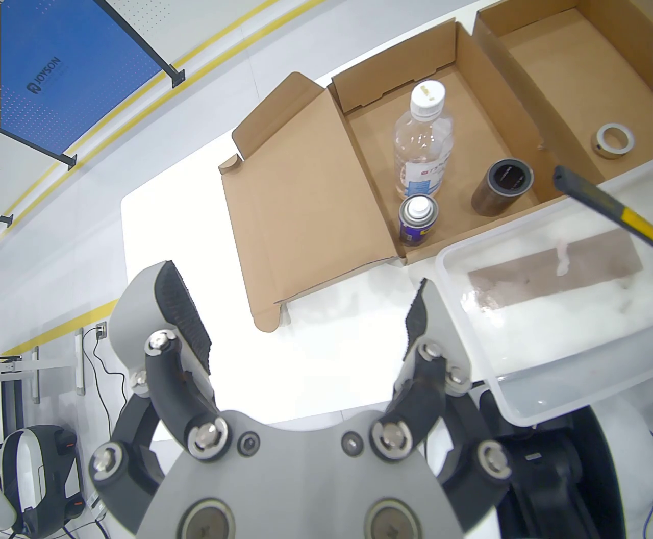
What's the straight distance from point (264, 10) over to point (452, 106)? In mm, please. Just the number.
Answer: 2256
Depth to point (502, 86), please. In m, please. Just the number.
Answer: 0.309
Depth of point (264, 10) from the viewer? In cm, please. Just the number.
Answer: 172.2
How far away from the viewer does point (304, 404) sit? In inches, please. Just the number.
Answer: 15.7
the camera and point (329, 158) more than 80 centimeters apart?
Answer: No
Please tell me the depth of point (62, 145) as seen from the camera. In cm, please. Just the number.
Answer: 216.7
